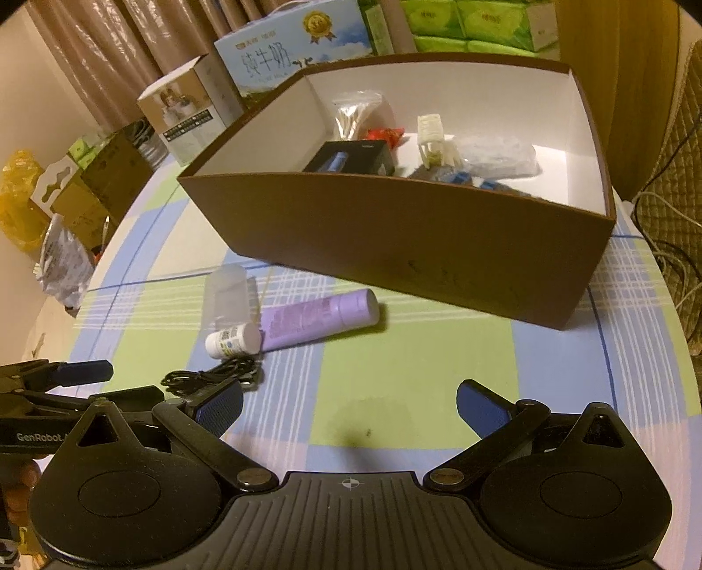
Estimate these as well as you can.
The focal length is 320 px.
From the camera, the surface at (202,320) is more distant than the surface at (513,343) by 101 millimetres.
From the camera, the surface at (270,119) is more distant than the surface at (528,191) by 57 millimetres.
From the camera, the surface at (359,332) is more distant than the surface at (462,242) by 79 millimetres.
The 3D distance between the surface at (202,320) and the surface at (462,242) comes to 263 millimetres.
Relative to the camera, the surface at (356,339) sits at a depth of 261 millimetres.
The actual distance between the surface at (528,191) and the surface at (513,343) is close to 170 millimetres.
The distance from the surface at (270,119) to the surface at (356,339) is 281 millimetres.
